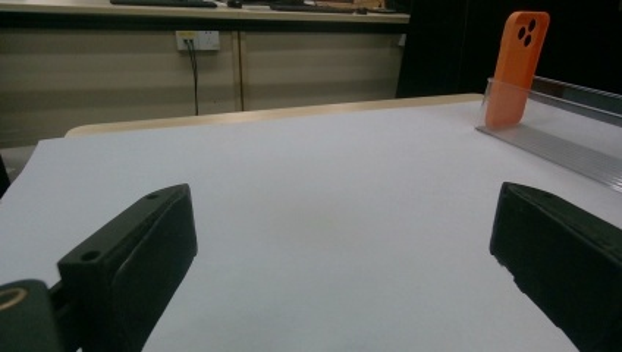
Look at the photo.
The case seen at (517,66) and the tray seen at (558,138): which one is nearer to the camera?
tray
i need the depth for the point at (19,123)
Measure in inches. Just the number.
47.3
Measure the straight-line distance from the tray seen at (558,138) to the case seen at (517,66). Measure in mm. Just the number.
124
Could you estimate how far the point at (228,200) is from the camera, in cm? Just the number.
28.2
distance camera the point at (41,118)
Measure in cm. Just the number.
122.4
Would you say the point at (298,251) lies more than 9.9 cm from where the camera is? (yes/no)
Yes
